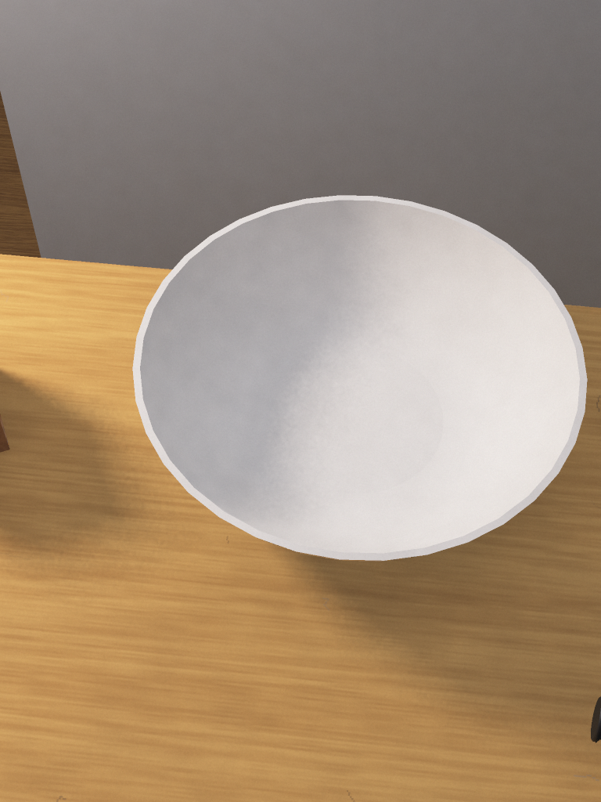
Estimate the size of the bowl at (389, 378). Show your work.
Real size ≈ 18.3 cm
Edge pixels: (133, 372), (586, 384)
Size in pixels = √((586 - 133)² + (384 - 372)²) = 453 px
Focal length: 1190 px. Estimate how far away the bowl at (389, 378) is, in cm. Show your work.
Distance = focal length · real size / size in pixels = 1190 · 18.3 / 453 = 48.1 cm
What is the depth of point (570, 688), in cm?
45.5
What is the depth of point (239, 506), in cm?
47.1
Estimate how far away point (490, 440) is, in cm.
50.7
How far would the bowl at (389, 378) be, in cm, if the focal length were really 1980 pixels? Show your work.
Distance = focal length · real size / size in pixels = 1980 · 18.3 / 453 = 80.0 cm
